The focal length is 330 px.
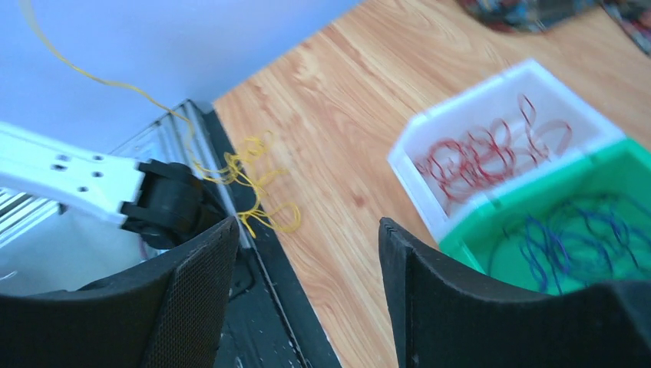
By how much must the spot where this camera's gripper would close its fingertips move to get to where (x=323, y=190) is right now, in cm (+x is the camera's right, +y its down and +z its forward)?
(0.7, -0.8, 29.8)

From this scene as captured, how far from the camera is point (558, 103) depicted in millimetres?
323

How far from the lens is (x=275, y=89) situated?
576 millimetres

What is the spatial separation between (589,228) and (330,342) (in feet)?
0.940

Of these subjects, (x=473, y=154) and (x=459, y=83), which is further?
(x=459, y=83)

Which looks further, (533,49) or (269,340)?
(533,49)

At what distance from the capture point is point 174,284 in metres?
0.082

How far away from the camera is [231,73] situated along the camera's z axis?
64.6 centimetres

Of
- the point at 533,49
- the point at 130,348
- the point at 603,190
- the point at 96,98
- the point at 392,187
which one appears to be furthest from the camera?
the point at 96,98

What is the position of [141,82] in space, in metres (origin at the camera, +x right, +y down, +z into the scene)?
(-0.321, -0.177, 0.581)

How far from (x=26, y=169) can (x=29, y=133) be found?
0.036 m

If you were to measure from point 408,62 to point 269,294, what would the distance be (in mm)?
391

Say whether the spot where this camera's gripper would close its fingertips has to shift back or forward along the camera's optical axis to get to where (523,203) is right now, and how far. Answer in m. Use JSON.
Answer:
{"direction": "forward", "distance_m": 0.142}

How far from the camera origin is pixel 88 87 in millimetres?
550

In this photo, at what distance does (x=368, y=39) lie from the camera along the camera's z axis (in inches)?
22.04

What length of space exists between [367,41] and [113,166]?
1.408 feet

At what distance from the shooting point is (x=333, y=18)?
2.155 ft

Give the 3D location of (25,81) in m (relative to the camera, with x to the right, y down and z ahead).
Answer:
(-0.457, -0.155, 0.504)

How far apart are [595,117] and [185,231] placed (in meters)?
0.415

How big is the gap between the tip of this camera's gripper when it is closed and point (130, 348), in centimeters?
9.2

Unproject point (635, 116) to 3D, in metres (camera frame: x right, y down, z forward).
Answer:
(0.345, -0.073, 0.361)

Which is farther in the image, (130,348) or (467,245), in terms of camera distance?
(467,245)

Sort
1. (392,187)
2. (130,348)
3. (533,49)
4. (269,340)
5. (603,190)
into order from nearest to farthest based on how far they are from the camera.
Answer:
(130,348)
(603,190)
(269,340)
(392,187)
(533,49)

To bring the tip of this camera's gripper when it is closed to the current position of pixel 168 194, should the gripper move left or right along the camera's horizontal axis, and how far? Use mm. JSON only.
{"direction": "left", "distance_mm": 156}

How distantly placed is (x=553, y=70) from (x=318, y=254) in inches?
14.98

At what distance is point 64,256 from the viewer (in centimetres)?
55.3

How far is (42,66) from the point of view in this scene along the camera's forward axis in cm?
49.9
